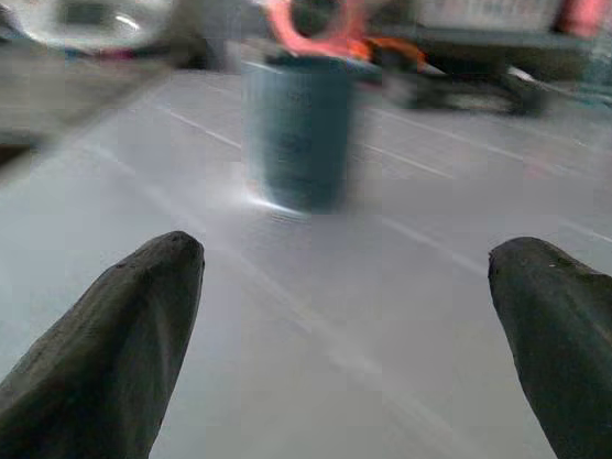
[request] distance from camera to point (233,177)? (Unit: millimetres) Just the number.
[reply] 327
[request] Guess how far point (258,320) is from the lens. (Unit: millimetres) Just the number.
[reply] 188
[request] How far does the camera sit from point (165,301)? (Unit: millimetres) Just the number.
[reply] 80
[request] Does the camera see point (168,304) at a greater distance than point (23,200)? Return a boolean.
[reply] False
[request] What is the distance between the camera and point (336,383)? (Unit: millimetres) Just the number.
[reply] 159
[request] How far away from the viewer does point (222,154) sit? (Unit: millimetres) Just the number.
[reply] 369
